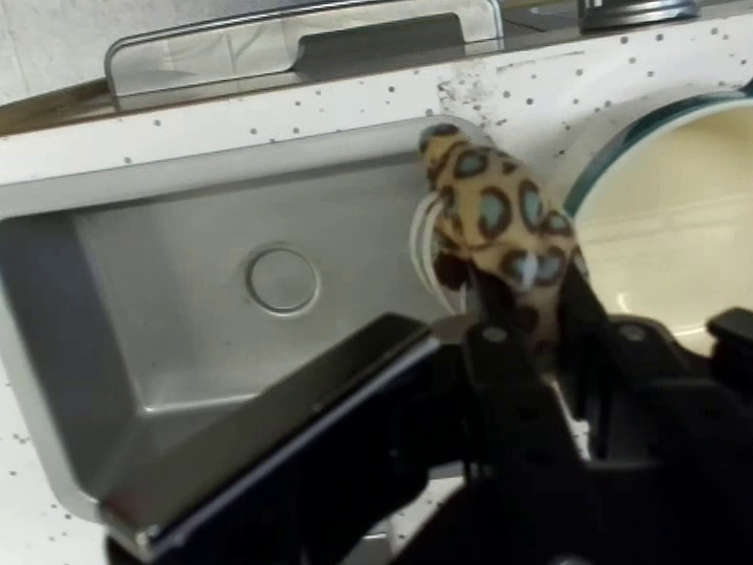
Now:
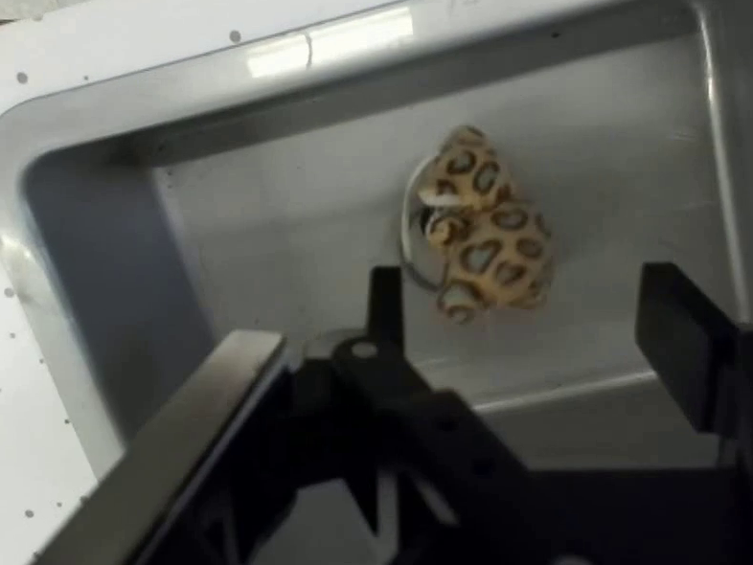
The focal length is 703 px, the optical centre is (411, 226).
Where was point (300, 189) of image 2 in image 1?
[179, 234]
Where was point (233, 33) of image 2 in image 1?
[128, 158]
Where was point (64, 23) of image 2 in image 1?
[22, 143]
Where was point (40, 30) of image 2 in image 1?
[6, 145]
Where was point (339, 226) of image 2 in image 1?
[206, 261]
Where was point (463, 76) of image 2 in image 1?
hidden
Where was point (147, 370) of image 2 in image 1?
[63, 353]
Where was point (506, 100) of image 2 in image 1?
[319, 188]
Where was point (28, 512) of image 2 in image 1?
out of view
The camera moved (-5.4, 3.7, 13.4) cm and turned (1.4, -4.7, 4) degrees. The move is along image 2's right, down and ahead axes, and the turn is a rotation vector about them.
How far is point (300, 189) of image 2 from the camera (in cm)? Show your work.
Match in image 1: (179, 234)
Lens distortion: small
Without the rotation = (179, 234) rotated by (-1.4, 4.7, -4) degrees = (243, 265)
Shift in y = 265 − 189 = 76 px
Pixels from centre = 265 − 226 = 39 px
Depth = (focal length × move down − pixels from centre × move ahead) ÷ shift = (703 × 3.7 − 39 × 13.4) ÷ 76 = (2601.1 − 522.6) ÷ 76 = 2078.5 ÷ 76 = 27.3 cm
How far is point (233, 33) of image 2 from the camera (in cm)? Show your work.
Match in image 1: (128, 158)
Lens distortion: small
Without the rotation = (128, 158) rotated by (-1.4, 4.7, -4) degrees = (190, 194)
Shift in y = 194 − 33 = 161 px
Pixels from centre = 194 − 226 = -32 px
Depth = (focal length × move down − pixels from centre × move ahead) ÷ shift = (703 × 3.7 − (-32) × 13.4) ÷ 161 = (2601.1 − (-428.8)) ÷ 161 = 3029.9 ÷ 161 = 18.8 cm
